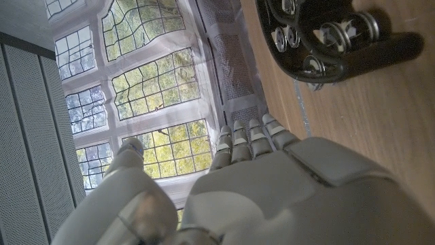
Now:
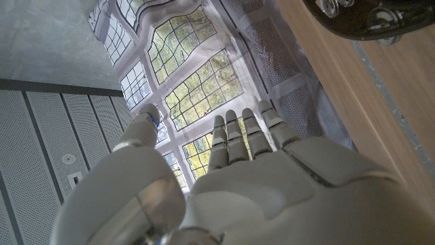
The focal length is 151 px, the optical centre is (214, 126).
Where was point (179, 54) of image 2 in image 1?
[139, 36]
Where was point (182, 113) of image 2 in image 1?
[130, 101]
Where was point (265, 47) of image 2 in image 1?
[228, 60]
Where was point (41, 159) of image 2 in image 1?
out of view
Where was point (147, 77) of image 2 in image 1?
[94, 48]
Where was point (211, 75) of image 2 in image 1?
[170, 70]
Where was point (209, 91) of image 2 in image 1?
[165, 86]
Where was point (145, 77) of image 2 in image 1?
[91, 47]
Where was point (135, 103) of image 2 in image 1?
[71, 74]
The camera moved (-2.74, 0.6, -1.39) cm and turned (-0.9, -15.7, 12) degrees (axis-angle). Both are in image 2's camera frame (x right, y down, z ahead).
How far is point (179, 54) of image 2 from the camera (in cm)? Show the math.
Same point in image 1: (139, 36)
Lens distortion: small, but non-square pixels can throw off triangulation
Depth ≈ 61.4 cm
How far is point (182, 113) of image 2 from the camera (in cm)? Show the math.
Same point in image 1: (130, 101)
Lens distortion: small
Without the rotation = (130, 101) rotated by (0.9, 15.7, -12) degrees = (175, 113)
Disparity in x = 175 - 182 = -7 px, too small to triangulate
Depth ≈ 65.5 cm
